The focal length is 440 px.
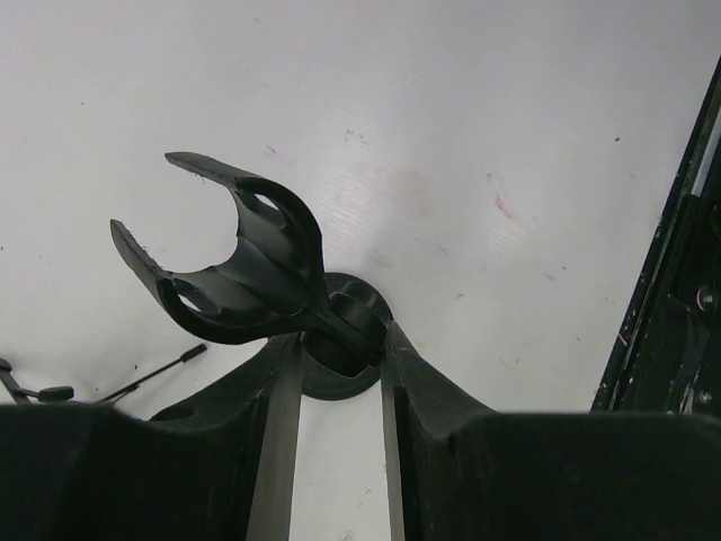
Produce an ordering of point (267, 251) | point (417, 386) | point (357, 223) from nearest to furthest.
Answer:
1. point (417, 386)
2. point (267, 251)
3. point (357, 223)

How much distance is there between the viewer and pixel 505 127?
1.476ft

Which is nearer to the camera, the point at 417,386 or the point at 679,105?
the point at 417,386

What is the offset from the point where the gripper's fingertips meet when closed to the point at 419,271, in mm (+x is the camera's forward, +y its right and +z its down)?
(277, 60, -23)

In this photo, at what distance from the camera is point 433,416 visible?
2.81 inches

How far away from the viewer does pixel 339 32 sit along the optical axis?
44.6 centimetres

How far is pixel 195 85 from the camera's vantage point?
0.427 m

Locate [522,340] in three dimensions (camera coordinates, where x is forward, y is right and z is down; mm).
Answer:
(428, 154, 63)

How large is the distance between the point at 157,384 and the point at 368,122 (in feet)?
1.044

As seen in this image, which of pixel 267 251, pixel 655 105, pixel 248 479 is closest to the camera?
pixel 248 479

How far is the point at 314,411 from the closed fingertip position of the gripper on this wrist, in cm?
27.8

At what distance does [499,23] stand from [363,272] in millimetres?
303

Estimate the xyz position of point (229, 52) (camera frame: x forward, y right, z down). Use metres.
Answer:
(0.434, -0.133, -0.221)

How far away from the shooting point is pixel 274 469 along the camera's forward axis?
8.6 centimetres

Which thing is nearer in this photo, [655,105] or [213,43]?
[213,43]

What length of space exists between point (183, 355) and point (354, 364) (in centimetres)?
31.0

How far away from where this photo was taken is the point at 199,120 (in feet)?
1.391

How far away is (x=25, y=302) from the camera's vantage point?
39.3 cm

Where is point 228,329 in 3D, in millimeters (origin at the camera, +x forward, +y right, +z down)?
(100, -31, 12)

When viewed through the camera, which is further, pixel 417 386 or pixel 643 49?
pixel 643 49

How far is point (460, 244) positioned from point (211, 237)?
238 millimetres

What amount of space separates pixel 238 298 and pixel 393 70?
1.322 feet

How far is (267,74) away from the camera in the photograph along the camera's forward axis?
0.435 metres

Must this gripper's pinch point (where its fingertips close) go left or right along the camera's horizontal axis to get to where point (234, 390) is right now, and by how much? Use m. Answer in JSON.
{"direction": "left", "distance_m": 0.019}

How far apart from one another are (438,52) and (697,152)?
0.978ft

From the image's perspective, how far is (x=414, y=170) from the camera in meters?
0.437

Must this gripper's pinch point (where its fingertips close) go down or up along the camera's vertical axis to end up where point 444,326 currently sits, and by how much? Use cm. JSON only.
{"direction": "down", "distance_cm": 2.9}
